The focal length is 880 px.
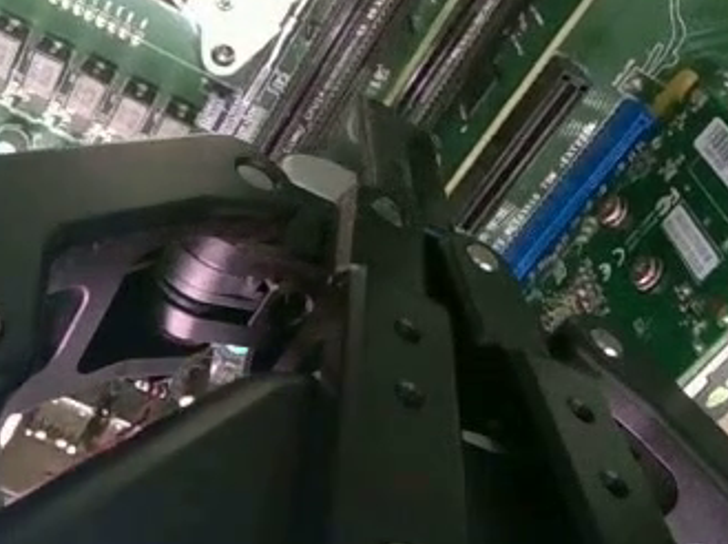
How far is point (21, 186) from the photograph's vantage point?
90 millimetres

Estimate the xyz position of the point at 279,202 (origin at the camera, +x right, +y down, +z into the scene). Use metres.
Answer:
(-0.012, -0.010, 0.119)

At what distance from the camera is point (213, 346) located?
0.113m

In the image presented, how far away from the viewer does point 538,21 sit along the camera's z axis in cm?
17.0

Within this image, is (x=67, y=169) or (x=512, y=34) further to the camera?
(x=512, y=34)

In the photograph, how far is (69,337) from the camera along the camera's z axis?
0.321 feet

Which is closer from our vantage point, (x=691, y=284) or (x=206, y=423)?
(x=206, y=423)

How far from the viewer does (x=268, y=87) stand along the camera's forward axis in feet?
0.638

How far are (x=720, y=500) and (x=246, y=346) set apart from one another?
0.201ft

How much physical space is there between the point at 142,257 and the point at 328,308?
0.079ft

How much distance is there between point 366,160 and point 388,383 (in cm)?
6.8

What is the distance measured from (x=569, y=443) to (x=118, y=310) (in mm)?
56

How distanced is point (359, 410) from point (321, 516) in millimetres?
13

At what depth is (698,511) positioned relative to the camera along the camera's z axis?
111 millimetres

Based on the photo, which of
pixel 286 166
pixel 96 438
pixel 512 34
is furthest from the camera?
pixel 96 438

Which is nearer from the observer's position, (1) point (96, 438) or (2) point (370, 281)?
(2) point (370, 281)

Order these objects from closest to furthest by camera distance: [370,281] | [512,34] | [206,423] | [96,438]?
1. [206,423]
2. [370,281]
3. [512,34]
4. [96,438]

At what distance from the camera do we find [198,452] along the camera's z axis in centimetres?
7.7

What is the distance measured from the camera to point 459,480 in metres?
0.080

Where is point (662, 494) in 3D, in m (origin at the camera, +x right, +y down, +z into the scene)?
(0.037, 0.028, 0.114)

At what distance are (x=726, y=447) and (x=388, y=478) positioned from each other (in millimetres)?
62

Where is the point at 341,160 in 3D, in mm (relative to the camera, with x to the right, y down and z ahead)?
(-4, -21, 161)

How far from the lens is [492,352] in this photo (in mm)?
112
